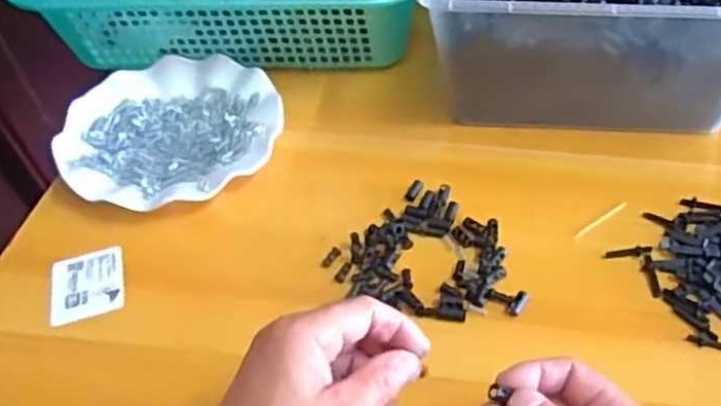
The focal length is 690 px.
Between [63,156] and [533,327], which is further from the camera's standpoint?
[63,156]

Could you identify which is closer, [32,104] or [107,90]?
[107,90]

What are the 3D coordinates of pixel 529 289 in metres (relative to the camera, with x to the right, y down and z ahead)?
(0.124, 0.063, 0.492)

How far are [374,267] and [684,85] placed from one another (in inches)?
11.43

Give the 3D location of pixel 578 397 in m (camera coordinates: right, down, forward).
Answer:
(0.121, 0.107, 0.369)

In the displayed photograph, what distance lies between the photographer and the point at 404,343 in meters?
0.384

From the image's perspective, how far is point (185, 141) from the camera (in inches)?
24.45

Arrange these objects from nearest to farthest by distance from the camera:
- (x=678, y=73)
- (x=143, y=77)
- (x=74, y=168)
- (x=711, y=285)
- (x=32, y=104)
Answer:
1. (x=711, y=285)
2. (x=678, y=73)
3. (x=74, y=168)
4. (x=143, y=77)
5. (x=32, y=104)

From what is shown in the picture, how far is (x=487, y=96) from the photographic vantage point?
57.5 centimetres

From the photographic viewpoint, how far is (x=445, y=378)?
0.465 meters

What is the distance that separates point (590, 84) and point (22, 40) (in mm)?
713

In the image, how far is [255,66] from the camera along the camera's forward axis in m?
0.677

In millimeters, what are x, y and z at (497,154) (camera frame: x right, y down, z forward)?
(119, -42, 585)

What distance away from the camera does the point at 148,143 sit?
2.042 feet

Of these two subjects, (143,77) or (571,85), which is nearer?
(571,85)

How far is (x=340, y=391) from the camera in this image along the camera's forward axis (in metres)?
0.352

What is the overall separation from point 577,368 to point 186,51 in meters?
0.481

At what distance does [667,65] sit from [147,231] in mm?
431

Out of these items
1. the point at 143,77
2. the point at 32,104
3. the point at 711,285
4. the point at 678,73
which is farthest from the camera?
the point at 32,104

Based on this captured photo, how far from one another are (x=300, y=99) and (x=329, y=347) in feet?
1.153

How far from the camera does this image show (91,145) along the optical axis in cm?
62.1

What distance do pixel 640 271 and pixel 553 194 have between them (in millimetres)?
96

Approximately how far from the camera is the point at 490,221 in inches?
20.99
